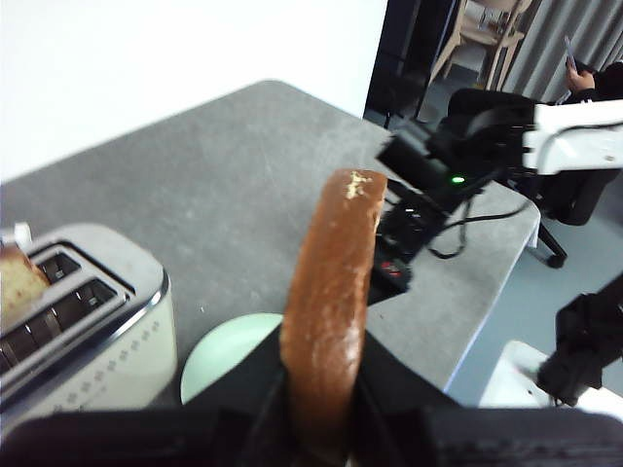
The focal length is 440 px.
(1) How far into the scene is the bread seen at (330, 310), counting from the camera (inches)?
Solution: around 3.3 inches
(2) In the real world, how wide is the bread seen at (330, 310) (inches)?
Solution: around 0.6 inches
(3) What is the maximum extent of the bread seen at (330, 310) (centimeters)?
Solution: around 6.3 centimeters
